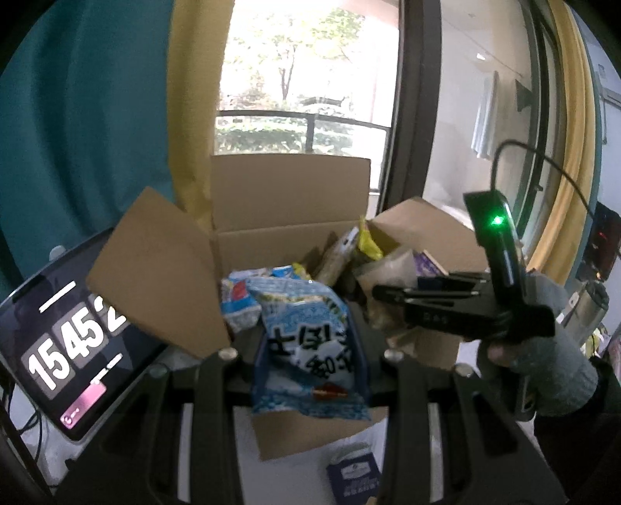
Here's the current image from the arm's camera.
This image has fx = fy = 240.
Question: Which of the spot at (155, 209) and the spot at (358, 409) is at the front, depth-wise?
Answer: The spot at (358, 409).

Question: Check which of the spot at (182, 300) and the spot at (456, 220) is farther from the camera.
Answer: The spot at (456, 220).

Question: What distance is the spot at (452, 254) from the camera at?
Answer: 29.5cm.

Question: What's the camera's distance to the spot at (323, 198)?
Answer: 37.0cm.

